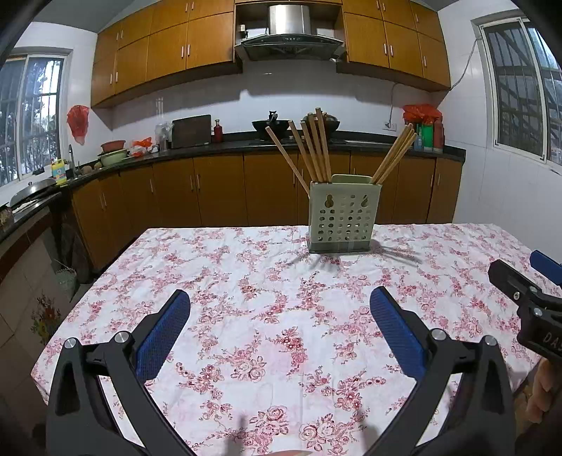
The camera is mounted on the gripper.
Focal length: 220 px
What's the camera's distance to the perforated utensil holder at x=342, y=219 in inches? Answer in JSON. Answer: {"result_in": 15.5}
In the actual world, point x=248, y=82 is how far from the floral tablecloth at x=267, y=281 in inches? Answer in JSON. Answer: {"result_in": 77.9}
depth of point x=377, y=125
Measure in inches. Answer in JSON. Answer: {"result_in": 71.5}
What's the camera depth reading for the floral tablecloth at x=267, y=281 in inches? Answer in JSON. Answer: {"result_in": 13.8}
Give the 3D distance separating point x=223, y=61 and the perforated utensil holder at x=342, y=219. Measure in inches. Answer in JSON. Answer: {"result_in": 65.6}
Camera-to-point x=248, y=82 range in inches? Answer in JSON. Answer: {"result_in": 65.9}
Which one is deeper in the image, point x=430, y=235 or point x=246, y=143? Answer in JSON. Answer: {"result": "point x=246, y=143"}
